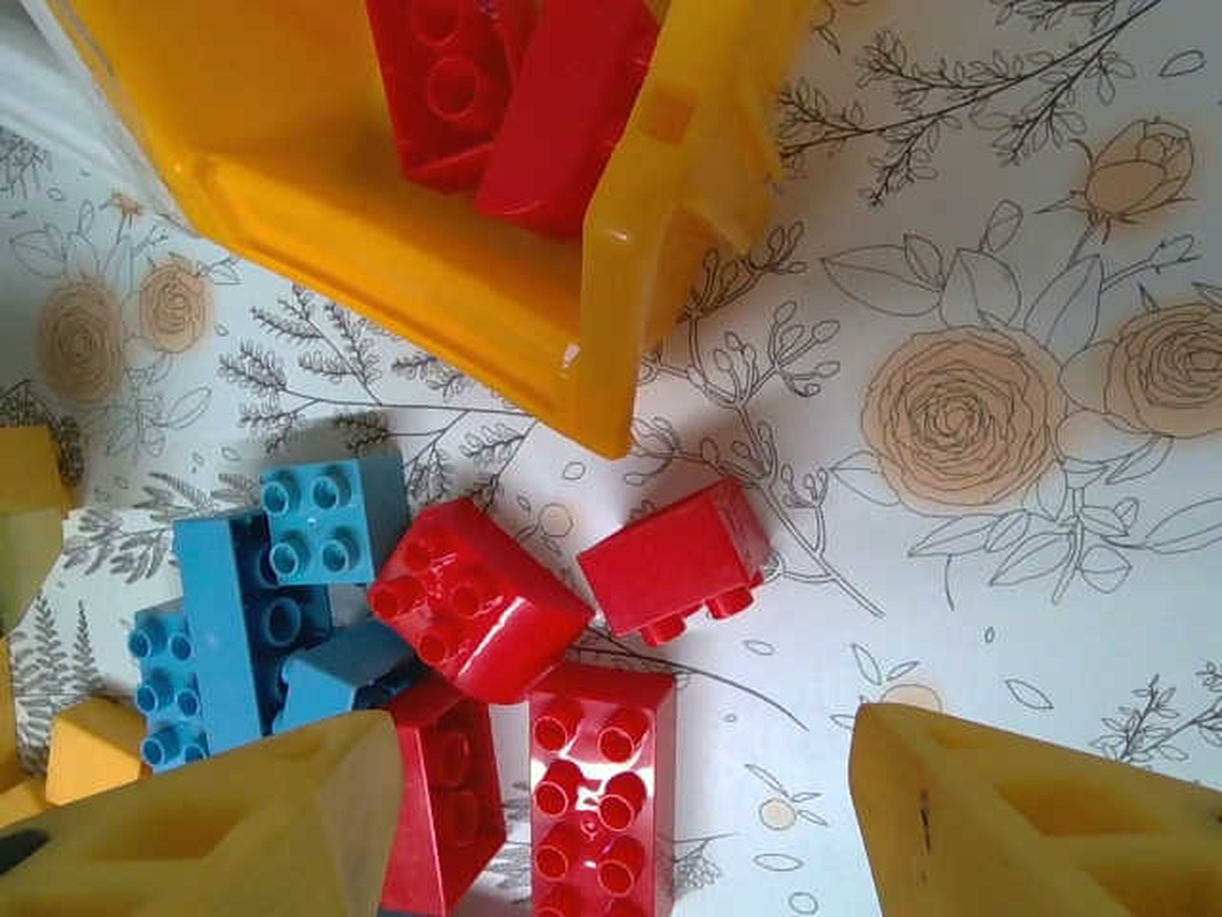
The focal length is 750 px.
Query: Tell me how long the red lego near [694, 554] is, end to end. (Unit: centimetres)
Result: 4.1
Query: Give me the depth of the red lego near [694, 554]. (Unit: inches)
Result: 5.8
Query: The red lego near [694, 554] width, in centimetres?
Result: 2.0
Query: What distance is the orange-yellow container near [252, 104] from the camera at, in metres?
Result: 0.163
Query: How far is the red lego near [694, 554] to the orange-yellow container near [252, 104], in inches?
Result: 5.4
